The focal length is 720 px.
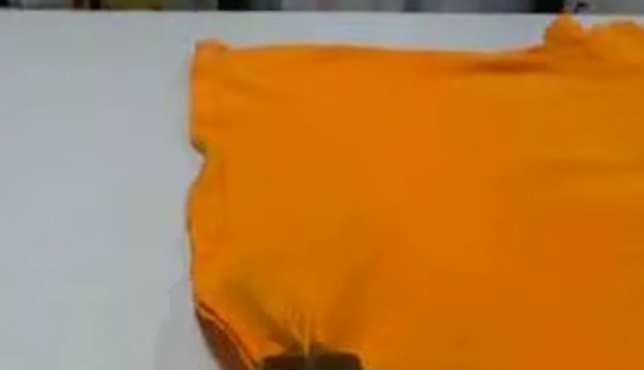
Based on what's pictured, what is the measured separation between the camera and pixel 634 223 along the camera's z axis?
389 mm

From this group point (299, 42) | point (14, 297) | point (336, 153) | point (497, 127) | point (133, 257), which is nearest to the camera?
point (14, 297)

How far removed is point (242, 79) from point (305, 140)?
0.344ft

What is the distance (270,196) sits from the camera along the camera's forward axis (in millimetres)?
386

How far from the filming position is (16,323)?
28.6cm

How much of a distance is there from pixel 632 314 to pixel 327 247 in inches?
5.39

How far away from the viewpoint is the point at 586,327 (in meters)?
0.309

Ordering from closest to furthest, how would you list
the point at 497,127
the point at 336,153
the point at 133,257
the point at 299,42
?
the point at 133,257 → the point at 336,153 → the point at 497,127 → the point at 299,42

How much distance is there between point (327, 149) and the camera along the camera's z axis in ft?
1.455

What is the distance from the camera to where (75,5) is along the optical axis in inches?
71.97

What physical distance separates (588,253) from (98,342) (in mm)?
235

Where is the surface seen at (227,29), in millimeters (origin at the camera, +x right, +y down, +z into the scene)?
(-88, -144, 663)

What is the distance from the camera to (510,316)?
31.4 centimetres

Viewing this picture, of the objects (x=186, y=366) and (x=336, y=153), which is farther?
(x=336, y=153)

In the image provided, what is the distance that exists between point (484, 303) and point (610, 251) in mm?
85

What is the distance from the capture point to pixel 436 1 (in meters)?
2.067

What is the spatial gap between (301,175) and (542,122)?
190 mm

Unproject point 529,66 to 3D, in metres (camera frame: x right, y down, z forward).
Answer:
(0.168, -0.096, 0.601)

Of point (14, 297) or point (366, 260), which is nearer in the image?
point (14, 297)

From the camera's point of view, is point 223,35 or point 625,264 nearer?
point 625,264

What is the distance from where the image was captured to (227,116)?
47.4 centimetres

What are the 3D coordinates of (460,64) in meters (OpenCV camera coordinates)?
(0.110, -0.097, 0.588)

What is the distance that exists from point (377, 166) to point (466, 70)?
0.631 feet
